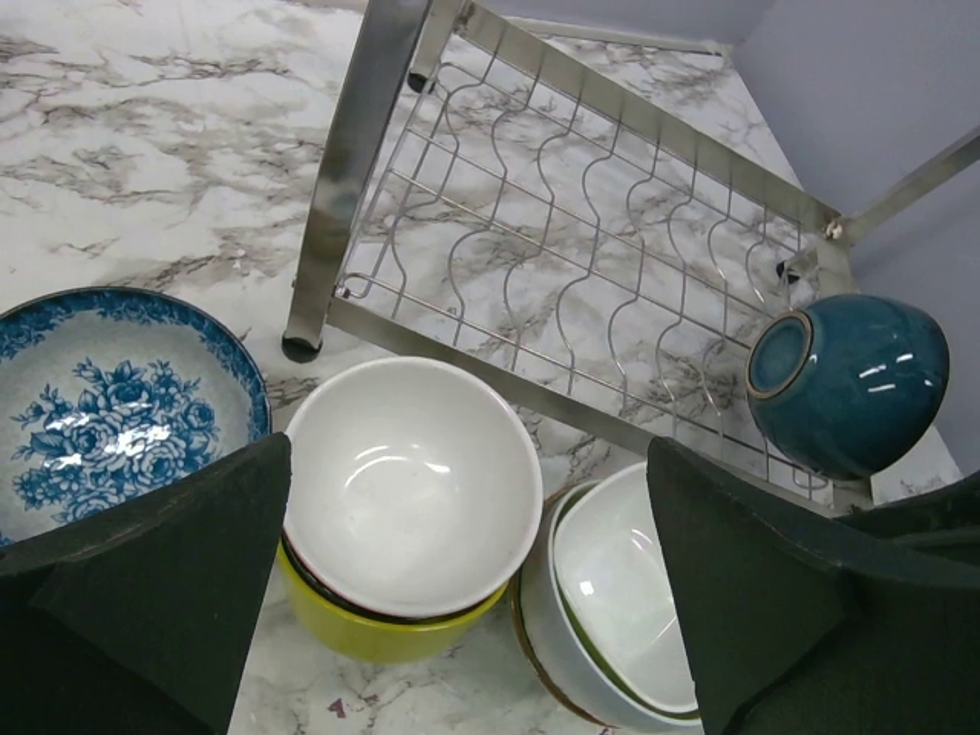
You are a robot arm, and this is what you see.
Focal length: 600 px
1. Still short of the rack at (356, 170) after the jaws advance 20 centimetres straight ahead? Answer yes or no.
no
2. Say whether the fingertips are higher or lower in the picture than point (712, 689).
higher
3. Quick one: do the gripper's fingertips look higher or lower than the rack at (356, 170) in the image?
lower
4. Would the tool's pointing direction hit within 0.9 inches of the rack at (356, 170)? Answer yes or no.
no
